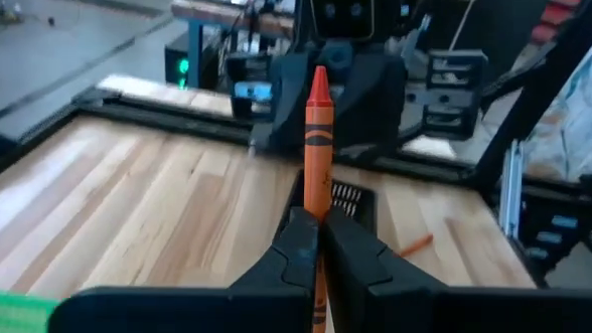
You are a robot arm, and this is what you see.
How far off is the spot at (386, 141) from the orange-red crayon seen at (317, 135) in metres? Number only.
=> 0.128
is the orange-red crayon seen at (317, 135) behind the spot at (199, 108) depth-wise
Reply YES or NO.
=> NO
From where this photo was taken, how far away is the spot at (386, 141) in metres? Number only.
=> 0.213
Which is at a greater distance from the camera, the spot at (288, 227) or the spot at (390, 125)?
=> spot at (390, 125)
